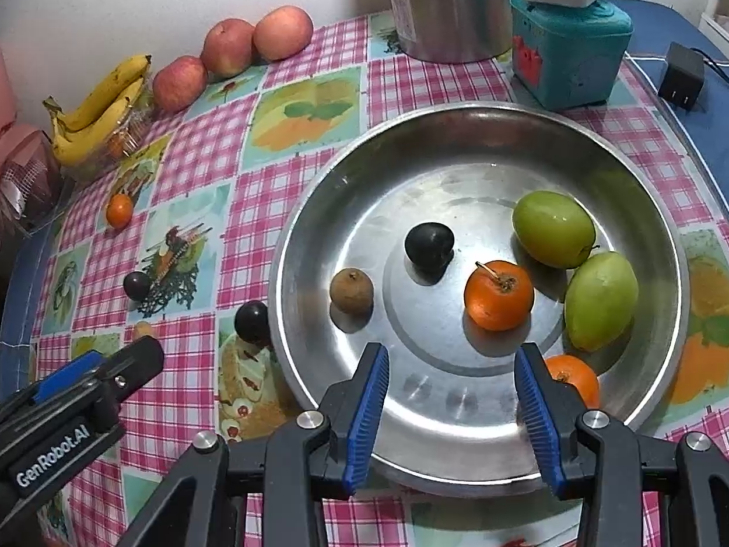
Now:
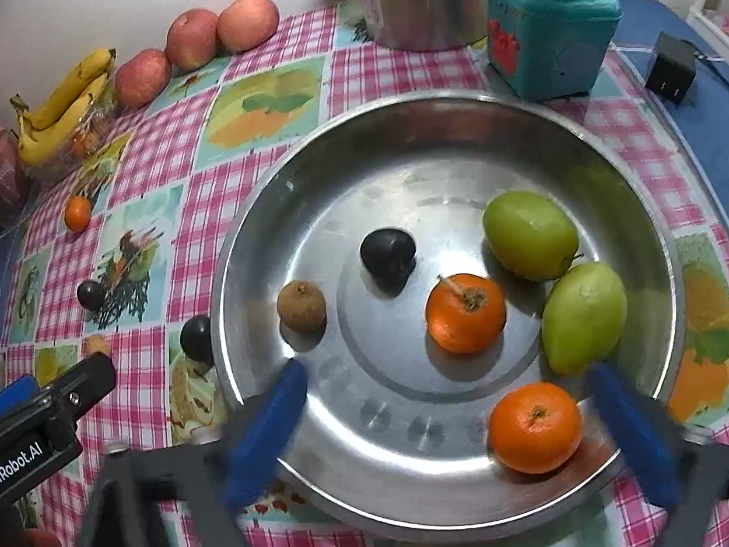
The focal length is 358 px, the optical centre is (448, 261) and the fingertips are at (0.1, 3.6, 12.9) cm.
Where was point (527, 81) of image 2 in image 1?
[549, 92]
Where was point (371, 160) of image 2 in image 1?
[412, 163]
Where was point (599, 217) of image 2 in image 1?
[614, 214]
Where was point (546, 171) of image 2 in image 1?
[567, 173]
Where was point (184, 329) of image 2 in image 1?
[237, 314]
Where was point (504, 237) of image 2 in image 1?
[531, 230]
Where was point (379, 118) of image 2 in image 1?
[418, 126]
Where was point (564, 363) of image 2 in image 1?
[583, 339]
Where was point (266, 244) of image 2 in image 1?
[318, 236]
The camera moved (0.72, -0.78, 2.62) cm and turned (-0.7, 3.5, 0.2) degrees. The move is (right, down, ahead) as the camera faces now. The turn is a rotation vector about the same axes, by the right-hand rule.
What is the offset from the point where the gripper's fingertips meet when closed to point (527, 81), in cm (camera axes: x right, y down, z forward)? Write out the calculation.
In image 1: (549, 92)
Lens distortion: too large to triangulate
Depth by eye ≈ 22.7 cm
Right of the camera ≈ 5.6 cm
Down from the camera ≈ -12.8 cm
From the fingertips = (right, down, depth) − fingertips = (5.6, -12.8, 22.7) − (0.1, 3.6, 12.9) = (5.5, -16.4, 9.8) cm
Between the fingers? no
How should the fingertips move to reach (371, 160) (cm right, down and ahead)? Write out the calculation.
In image 1: (412, 163)
Lens distortion: too large to triangulate
Depth by eye ≈ 21.2 cm
Right of the camera ≈ -4.7 cm
Down from the camera ≈ -6.3 cm
From the fingertips = (right, down, depth) − fingertips = (-4.7, -6.3, 21.2) − (0.1, 3.6, 12.9) = (-4.8, -9.9, 8.3) cm
Between the fingers? no
